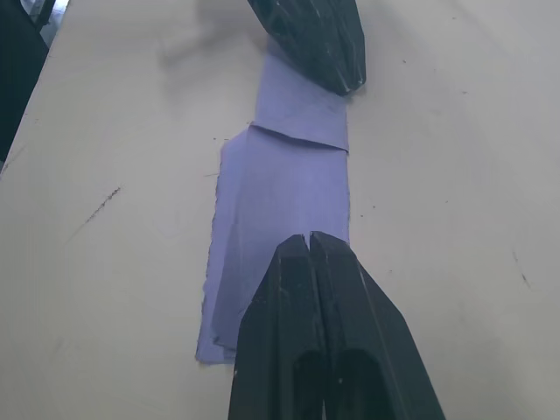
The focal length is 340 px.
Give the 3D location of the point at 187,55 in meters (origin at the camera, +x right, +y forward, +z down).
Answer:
(-0.044, 0.162, -0.072)

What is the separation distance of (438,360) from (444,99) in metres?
0.104

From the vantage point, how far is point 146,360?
0.308ft

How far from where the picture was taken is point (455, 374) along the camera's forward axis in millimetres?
90

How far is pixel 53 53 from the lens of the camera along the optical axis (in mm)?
165

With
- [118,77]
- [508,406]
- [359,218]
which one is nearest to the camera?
[508,406]

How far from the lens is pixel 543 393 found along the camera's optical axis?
0.288 ft

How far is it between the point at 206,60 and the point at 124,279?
10.6 centimetres

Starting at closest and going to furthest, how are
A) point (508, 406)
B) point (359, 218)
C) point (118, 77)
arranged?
point (508, 406), point (359, 218), point (118, 77)

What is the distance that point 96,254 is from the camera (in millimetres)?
111

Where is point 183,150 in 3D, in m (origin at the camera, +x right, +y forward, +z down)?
(-0.037, 0.132, -0.022)

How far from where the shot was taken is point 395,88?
0.471ft

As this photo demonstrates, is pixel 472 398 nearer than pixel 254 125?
Yes

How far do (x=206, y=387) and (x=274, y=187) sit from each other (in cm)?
6.3

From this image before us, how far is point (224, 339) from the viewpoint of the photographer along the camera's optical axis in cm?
9.3

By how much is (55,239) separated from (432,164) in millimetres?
136

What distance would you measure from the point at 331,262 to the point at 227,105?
9.3cm

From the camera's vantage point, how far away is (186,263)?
106 mm

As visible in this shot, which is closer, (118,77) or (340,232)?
(340,232)

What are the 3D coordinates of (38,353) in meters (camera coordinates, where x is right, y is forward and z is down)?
(-0.069, 0.096, 0.042)

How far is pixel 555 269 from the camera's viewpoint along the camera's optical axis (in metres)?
0.104

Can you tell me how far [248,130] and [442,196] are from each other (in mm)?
73
